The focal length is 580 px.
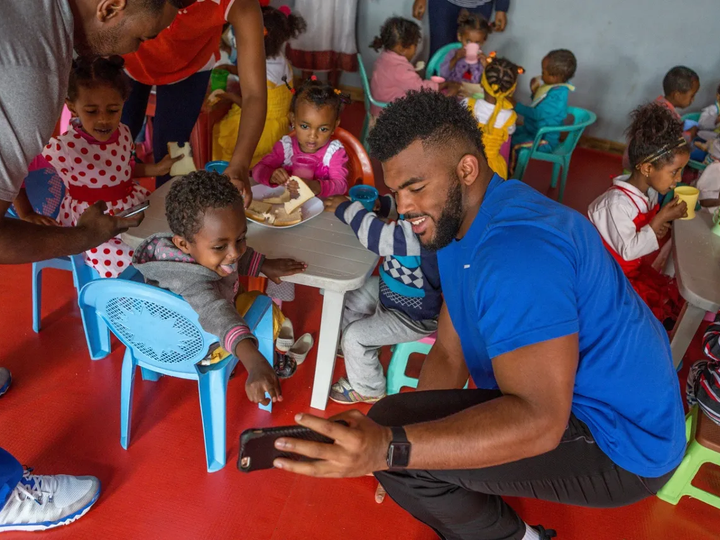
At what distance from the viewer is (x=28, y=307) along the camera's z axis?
9.44 feet

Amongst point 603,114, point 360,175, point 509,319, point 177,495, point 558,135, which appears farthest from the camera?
point 603,114

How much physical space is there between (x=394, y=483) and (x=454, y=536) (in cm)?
30

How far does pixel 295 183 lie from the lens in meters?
2.29

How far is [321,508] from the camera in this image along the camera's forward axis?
2.08 meters

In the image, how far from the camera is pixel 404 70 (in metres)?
4.44

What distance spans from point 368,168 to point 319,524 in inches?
66.0

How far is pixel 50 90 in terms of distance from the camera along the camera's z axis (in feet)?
4.22

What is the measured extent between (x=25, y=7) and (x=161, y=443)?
1616 mm

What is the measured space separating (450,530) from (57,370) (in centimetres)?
182

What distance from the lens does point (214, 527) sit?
1983 mm

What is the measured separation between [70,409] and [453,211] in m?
1.78

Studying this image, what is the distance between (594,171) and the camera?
531 centimetres

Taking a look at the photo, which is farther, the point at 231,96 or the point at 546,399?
the point at 231,96

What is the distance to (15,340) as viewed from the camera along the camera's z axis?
8.73 feet

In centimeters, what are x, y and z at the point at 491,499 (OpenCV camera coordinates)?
(38, 67, 169)

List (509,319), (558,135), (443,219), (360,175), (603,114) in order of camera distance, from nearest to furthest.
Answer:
(509,319), (443,219), (360,175), (558,135), (603,114)

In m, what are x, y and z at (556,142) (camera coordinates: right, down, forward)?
(1.48, -0.96, 4.33)

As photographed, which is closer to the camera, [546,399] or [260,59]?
[546,399]

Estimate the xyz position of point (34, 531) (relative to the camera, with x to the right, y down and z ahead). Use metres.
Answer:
(-1.06, 0.85, 1.90)

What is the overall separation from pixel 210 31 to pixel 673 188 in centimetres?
235

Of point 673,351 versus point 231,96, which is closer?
point 673,351

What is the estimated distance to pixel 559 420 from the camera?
129cm
